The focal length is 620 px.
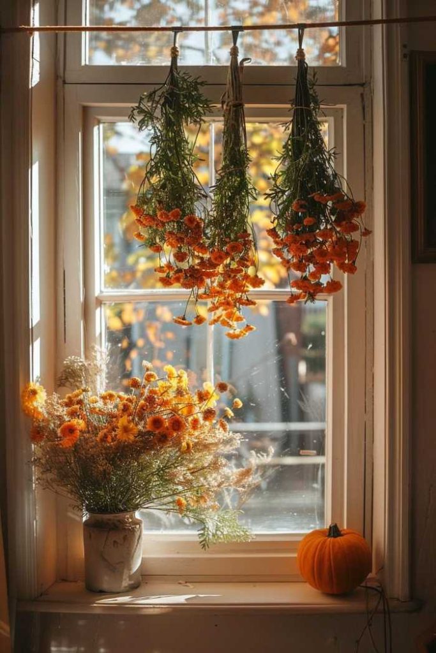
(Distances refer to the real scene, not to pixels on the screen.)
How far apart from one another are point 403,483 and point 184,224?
3.12 feet

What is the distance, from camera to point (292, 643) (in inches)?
70.3

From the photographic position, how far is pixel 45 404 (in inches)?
67.7

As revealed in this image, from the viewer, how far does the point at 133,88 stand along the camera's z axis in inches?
74.5

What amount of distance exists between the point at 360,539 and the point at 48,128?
152 cm

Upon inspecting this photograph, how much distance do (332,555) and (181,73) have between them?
4.89 feet

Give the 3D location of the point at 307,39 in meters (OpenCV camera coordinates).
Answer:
(0.28, -0.89, 1.92)

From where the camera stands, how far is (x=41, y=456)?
5.70 feet

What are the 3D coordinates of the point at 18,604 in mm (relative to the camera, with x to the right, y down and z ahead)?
(-562, 784, 1744)

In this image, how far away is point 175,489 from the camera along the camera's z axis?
177cm

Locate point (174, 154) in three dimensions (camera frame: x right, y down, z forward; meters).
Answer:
(-0.12, -0.47, 1.67)

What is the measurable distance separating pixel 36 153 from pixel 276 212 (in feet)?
2.42

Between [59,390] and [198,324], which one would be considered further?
[59,390]

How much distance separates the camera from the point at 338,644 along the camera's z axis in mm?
1778

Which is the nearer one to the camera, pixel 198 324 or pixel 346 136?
pixel 198 324

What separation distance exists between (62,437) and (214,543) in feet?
2.00

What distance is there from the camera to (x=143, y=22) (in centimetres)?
193

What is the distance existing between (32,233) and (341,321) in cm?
96

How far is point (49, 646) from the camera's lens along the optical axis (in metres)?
1.78

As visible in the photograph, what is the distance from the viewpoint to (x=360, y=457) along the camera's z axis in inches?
75.3
